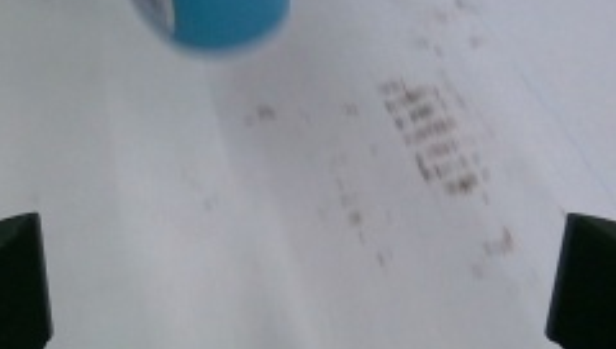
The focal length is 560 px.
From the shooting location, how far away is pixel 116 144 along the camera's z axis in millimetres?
277

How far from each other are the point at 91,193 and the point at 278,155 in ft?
0.307

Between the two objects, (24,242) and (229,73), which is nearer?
(24,242)

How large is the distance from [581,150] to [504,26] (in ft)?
0.284

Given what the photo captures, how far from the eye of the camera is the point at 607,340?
0.294 ft

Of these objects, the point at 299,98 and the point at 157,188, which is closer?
the point at 157,188

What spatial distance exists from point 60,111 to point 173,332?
140 mm

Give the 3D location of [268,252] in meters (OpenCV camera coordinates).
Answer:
(-0.018, 0.035, 0.249)

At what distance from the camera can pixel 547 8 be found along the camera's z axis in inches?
13.33

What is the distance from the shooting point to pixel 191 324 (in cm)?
22.9

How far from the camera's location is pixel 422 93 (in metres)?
0.301

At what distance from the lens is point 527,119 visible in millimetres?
295

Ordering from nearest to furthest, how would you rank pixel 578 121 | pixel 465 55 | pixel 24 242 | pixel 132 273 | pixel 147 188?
pixel 24 242 → pixel 132 273 → pixel 147 188 → pixel 578 121 → pixel 465 55

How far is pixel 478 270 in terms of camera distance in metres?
0.248

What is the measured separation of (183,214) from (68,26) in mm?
150

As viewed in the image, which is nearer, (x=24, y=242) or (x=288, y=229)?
(x=24, y=242)

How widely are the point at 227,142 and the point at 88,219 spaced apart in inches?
3.05

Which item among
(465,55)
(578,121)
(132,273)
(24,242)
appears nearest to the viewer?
(24,242)

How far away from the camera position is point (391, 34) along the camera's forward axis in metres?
0.324

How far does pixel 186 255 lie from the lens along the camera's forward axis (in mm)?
246

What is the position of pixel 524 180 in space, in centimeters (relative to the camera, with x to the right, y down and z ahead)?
(10.1, 0.3, 27.5)

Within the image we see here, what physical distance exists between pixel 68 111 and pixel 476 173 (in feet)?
0.690

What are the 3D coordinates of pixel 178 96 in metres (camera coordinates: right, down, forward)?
(-0.070, -0.042, 0.296)
